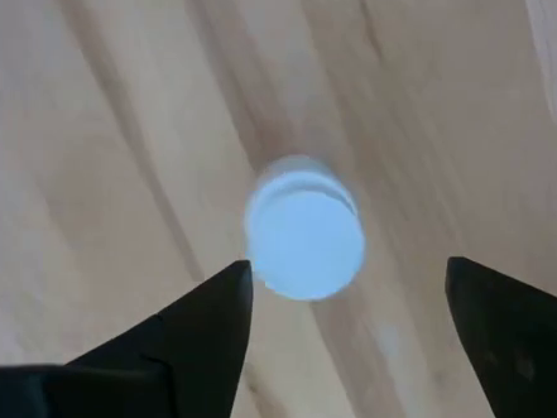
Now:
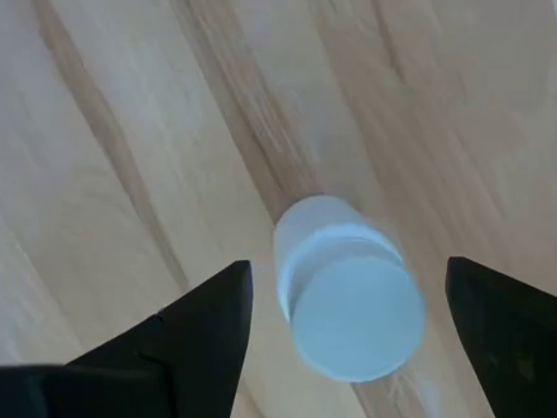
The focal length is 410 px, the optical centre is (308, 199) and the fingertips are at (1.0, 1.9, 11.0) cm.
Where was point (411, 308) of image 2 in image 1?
[350, 239]
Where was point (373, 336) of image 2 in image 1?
[318, 260]
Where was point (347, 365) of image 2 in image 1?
[300, 285]
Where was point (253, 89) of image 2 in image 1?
[245, 60]
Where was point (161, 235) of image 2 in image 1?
[155, 181]
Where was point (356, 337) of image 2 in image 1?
[305, 260]
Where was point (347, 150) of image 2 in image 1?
[325, 116]
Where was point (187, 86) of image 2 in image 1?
[188, 57]
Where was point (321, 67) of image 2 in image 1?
[306, 42]
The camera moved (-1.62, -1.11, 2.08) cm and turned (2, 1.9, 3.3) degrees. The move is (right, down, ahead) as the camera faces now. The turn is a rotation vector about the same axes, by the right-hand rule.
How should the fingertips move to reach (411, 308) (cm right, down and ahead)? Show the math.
In image 1: (350, 239)
Lens distortion: small
Corrected for the turn = (350, 239) rotated by (-2, -1.9, -3.3) degrees = (339, 251)
Disparity in x = 339 - 411 = -72 px
Pixels from centre = 339 - 308 = 31 px
Depth = (focal length * move right - pixels from centre * move ahead) / disparity = (410 * (-1.62) - 31 * 2.08) / (-72) = (-664.2 - 64.48) / (-72) = -728.68 / (-72) = 10.1 cm
Right of the camera = (x - centre x) * depth / focal length = (411 - 308) * 10.1 / 410 = 2.5 cm
Down from the camera = (y - centre y) * depth / focal length = (308 - 199) * 10.1 / 410 = 2.7 cm
Offset = (right, down, depth) - fingertips = (2.5, 2.7, 10.1) - (1.0, 1.9, 11.0) = (1.5, 0.8, -0.9) cm
If I closed now, would that point be between the fingertips? yes
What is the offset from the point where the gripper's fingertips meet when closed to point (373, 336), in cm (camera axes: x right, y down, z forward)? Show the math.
In image 1: (318, 260)
Lens distortion: small
Corrected for the turn = (318, 260) rotated by (-2, -1.9, -3.3) degrees = (308, 274)
Disparity in x = 308 - 373 = -65 px
Pixels from centre = 308 - 308 = 0 px
Depth = (focal length * move right - pixels from centre * move ahead) / disparity = (410 * (-1.62) - 0 * 2.08) / (-65) = (-664.2 - 0) / (-65) = -664.2 / (-65) = 10.2 cm
Right of the camera = (x - centre x) * depth / focal length = (373 - 308) * 10.2 / 410 = 1.6 cm
Down from the camera = (y - centre y) * depth / focal length = (336 - 199) * 10.2 / 410 = 3.4 cm
Offset = (right, down, depth) - fingertips = (1.6, 3.4, 10.2) - (1.0, 1.9, 11.0) = (0.6, 1.5, -0.8) cm
If I closed now, would that point be between the fingertips? maybe
